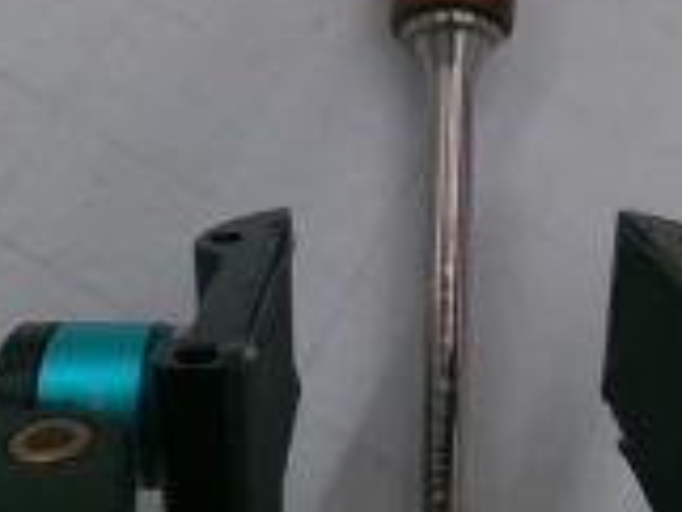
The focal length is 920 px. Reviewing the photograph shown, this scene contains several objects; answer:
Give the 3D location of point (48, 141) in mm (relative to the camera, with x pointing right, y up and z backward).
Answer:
(-40, 16, -128)

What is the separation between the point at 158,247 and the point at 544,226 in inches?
2.16

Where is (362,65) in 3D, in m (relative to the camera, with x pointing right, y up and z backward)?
(0.003, 0.028, -0.134)

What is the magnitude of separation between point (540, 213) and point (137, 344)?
0.072 m

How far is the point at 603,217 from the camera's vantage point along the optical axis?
134 millimetres

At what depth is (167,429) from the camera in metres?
0.070

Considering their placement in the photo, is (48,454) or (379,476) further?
(379,476)

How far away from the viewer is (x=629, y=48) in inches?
5.46

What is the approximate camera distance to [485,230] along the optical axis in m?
0.132

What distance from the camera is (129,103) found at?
13.0 centimetres

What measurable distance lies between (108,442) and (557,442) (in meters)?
0.078

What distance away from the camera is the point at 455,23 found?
0.399ft

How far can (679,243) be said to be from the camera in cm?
9.1

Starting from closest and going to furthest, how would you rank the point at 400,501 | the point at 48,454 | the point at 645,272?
1. the point at 48,454
2. the point at 645,272
3. the point at 400,501

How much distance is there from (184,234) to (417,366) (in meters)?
0.037

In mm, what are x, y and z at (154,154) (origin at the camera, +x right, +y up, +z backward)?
(-26, 14, -129)

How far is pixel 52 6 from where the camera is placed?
0.431ft

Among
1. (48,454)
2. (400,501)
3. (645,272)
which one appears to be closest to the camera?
(48,454)

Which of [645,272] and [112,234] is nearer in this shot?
[645,272]

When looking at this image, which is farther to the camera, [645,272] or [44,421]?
[645,272]

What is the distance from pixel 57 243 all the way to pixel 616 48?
8.7 cm

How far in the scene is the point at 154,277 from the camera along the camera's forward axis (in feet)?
0.415
